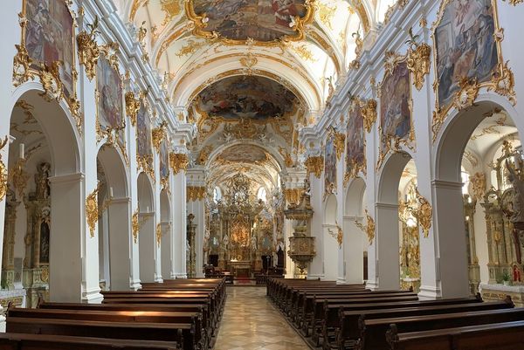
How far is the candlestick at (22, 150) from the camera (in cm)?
774.2
